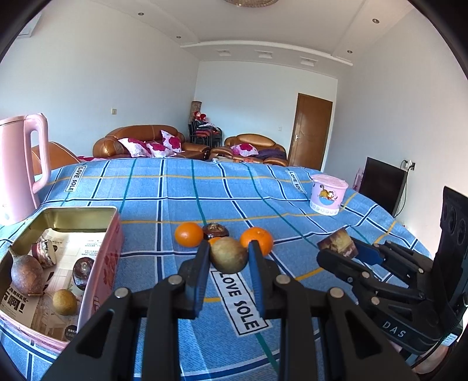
(1) Would the centre of the photo get closer to the pink tin at (329, 189) if the pink tin at (329, 189) were nudged slightly leftward?
Solution: Yes
(2) One statement says the pink tin at (329, 189) is right of the image centre; another says it is left. Which should be accepted, the second or the first?
Solution: The first
